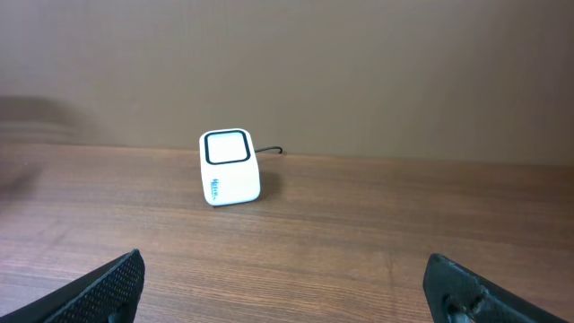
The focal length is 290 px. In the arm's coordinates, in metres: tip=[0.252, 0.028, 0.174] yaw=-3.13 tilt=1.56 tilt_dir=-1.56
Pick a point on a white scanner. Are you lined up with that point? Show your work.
White scanner: at (230, 169)
Spot straight below the gripper: below the image
Offset right in the image ≈ -0.090 m
Offset up in the image ≈ 0.342 m
Image right, in the arm's axes = (cos(yaw), sin(yaw)) = (cos(-3.13), sin(-3.13)) = (-1.000, -0.012)
Image up, in the arm's axes = (-sin(yaw), cos(yaw)) = (0.012, -1.000)
Move = offset right × image right + offset up × image up = -0.090 × (-1.000, -0.012) + 0.342 × (0.012, -1.000) = (0.094, -0.341) m
Target = tip + move = (0.252, 0.028) + (0.094, -0.341) = (0.346, -0.313) m
Length of the move = √(0.094² + (-0.341)²) = 0.354 m
Lined up (within 0.02 m)? 0.354 ≥ 0.02, so no
